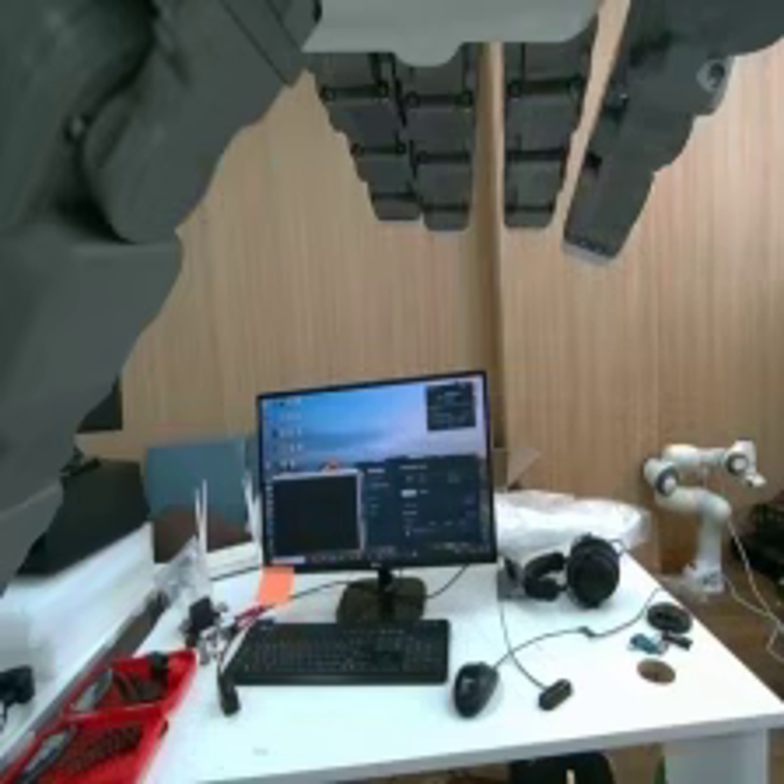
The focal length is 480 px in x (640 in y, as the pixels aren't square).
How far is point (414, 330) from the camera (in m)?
2.834
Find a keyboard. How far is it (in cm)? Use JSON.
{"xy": [271, 656], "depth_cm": 97.1}
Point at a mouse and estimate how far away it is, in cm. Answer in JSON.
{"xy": [474, 684], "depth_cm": 80.7}
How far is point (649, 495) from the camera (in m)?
2.685
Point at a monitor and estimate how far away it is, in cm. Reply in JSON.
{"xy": [386, 477], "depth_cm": 110.5}
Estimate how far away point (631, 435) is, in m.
2.657
